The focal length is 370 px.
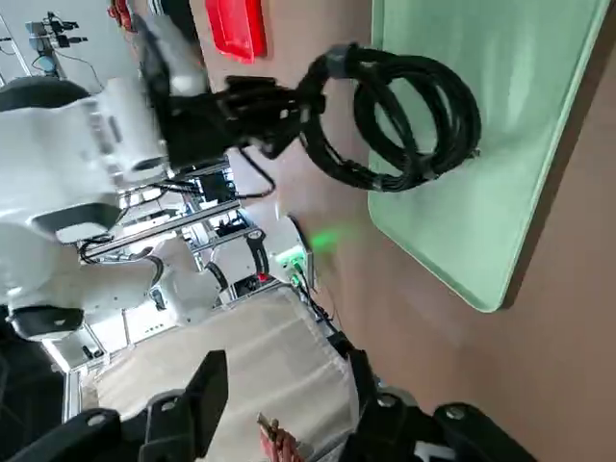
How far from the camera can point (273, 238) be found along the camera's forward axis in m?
1.035

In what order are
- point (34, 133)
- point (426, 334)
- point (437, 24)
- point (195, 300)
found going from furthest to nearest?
point (195, 300) > point (426, 334) > point (437, 24) > point (34, 133)

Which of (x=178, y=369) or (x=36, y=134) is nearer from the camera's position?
(x=36, y=134)

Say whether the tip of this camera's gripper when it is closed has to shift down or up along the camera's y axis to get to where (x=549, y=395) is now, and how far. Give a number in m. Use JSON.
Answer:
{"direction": "down", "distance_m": 0.136}

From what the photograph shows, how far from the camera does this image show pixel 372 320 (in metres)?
0.820

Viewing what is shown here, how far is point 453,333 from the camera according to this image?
1.848ft

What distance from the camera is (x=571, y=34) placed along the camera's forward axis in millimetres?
285

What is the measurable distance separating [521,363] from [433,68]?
368mm

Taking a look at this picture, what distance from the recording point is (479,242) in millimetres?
447

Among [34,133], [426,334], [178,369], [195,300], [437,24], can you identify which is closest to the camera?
[34,133]

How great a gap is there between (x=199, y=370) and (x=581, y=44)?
13.60 inches

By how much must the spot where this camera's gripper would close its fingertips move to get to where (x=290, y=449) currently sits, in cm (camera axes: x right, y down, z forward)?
(-4.0, 49.9, 78.8)

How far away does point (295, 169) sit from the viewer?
0.917 meters

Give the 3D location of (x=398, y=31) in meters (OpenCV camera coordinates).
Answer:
(0.109, -0.244, 0.448)

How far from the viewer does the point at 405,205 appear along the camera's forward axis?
560 mm

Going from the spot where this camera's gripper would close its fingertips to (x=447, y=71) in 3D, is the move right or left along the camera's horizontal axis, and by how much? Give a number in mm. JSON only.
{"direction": "right", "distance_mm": 124}

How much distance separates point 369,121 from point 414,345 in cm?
47.7

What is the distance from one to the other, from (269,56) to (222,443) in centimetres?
130.3

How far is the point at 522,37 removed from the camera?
1.044 feet

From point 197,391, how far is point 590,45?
0.347 m

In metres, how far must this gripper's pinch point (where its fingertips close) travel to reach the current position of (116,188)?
0.220

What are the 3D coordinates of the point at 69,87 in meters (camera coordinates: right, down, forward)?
(-0.203, -0.123, 0.313)

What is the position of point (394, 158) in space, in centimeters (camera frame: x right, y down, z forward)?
(8.4, -7.4, 37.0)

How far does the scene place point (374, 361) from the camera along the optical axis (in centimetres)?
88.8

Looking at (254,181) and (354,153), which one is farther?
(254,181)

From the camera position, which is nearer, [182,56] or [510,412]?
[182,56]

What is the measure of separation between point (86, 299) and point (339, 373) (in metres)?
1.185
